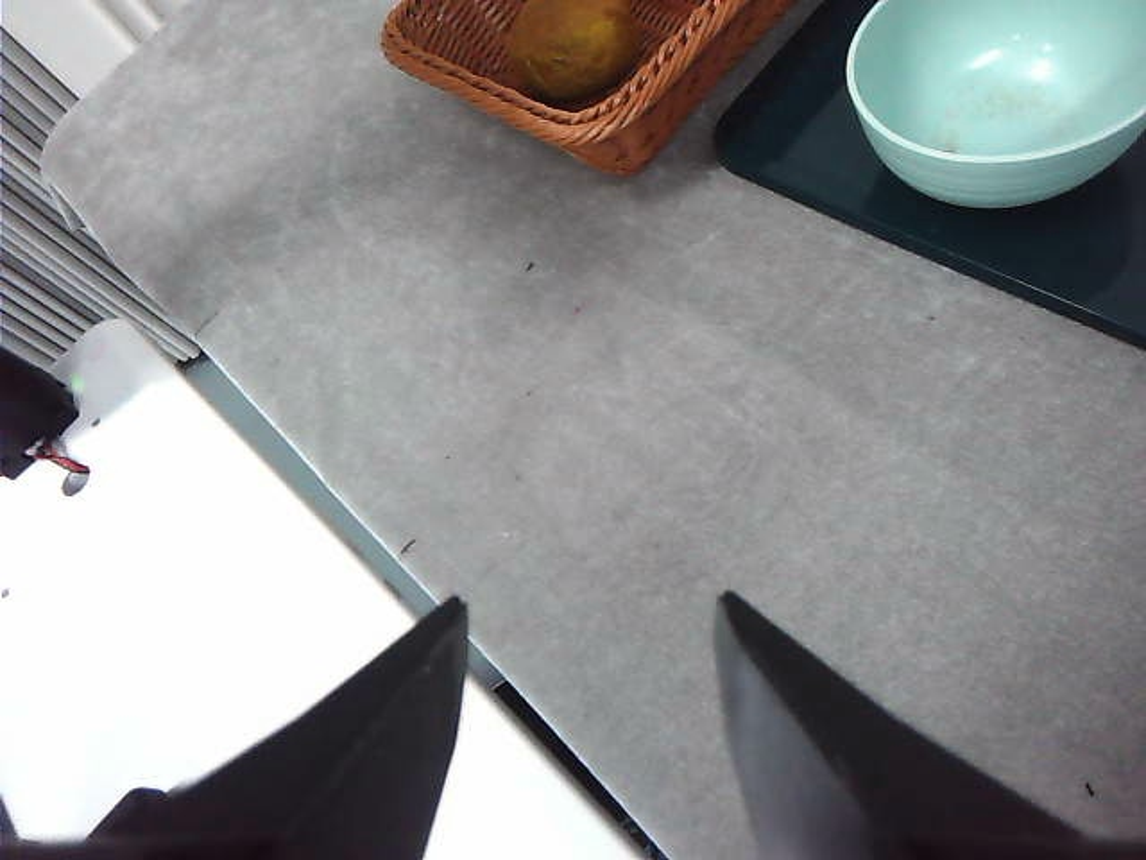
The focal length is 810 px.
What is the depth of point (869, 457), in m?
0.319
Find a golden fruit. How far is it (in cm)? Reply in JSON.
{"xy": [573, 42], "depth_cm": 42.5}
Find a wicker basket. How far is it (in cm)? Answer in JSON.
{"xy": [616, 122], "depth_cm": 36.7}
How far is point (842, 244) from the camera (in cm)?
36.7
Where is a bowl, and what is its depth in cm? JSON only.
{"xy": [1005, 101], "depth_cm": 36.5}
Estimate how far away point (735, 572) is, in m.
0.317
